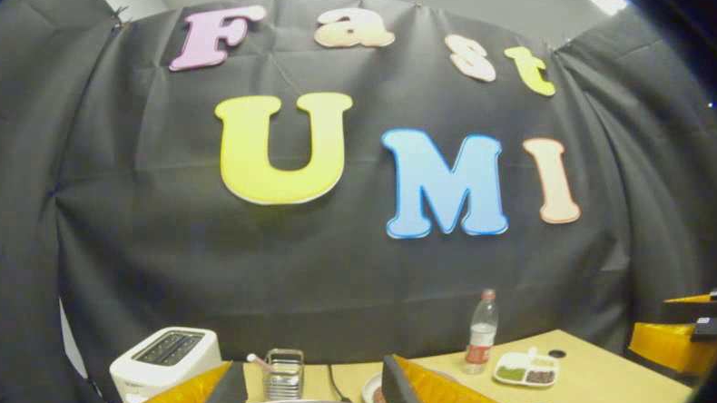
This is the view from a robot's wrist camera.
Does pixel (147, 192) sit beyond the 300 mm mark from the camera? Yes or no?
Yes.
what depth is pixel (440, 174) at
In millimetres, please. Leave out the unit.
781
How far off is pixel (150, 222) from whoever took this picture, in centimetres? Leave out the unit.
59.1
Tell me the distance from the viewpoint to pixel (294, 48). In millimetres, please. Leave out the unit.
777
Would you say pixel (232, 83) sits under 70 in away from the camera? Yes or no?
Yes.
